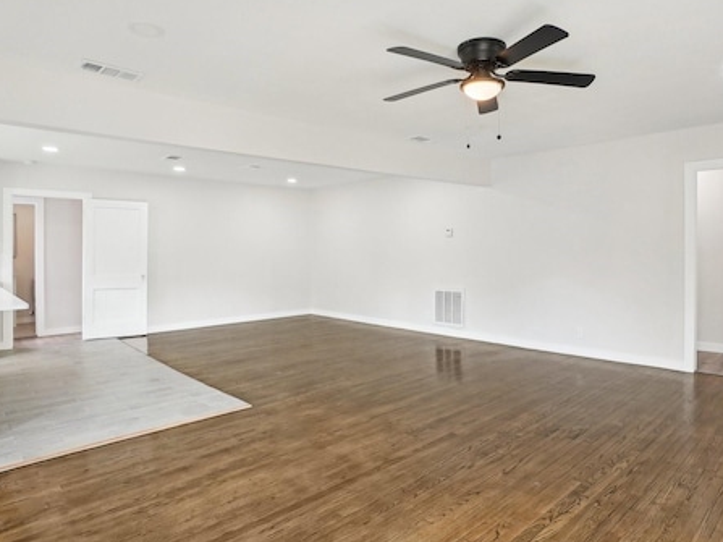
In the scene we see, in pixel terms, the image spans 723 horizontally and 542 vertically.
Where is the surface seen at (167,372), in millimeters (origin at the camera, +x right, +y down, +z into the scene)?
(-2167, 1139, 5606)

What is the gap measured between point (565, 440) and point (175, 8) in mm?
3782

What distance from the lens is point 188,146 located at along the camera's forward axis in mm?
4248

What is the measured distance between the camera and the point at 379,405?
14.1 ft

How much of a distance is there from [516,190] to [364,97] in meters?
3.29

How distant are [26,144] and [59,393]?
2.99 m

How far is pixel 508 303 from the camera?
21.8 feet

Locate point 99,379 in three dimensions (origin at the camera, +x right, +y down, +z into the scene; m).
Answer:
(-2.79, 1.15, 5.41)

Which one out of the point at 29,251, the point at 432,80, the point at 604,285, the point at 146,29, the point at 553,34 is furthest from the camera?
the point at 29,251

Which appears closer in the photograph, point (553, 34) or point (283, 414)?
point (553, 34)

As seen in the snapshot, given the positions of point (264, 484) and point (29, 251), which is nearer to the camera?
point (264, 484)

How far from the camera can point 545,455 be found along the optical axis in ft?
10.4

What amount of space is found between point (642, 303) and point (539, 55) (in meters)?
3.60

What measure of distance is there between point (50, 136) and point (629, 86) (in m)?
5.80

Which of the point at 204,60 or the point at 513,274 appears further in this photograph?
the point at 513,274

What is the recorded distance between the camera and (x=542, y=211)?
617cm

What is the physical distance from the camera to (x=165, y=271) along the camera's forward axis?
8.42 meters

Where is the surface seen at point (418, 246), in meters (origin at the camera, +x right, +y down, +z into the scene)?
(1.00, -0.43, 7.95)

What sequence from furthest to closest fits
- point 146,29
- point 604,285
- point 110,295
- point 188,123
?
1. point 110,295
2. point 604,285
3. point 188,123
4. point 146,29

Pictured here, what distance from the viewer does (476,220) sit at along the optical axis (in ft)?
23.0

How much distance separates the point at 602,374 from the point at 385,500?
3.46m

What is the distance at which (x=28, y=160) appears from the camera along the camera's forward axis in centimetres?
694

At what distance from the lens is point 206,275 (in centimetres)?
885
